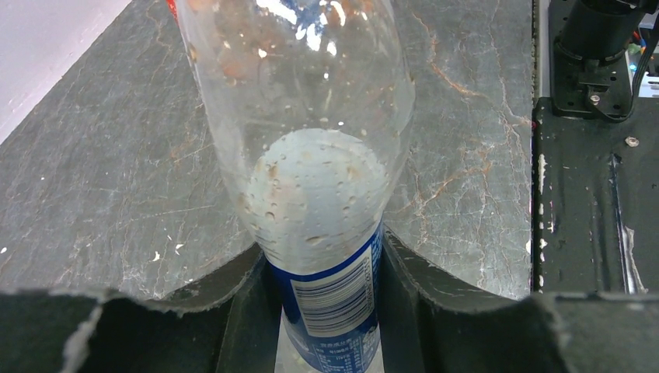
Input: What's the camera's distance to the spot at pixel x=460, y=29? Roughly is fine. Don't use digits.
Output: four hundred forty-two millimetres
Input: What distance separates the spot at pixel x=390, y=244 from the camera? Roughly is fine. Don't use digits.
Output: one hundred thirteen millimetres
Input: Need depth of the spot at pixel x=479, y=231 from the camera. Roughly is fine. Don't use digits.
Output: three hundred one millimetres
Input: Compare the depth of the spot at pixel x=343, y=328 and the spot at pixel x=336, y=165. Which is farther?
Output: the spot at pixel x=343, y=328
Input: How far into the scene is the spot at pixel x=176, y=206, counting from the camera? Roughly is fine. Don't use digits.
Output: three hundred seventy-four millimetres
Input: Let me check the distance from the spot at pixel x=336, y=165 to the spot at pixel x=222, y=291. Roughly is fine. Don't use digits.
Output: forty millimetres
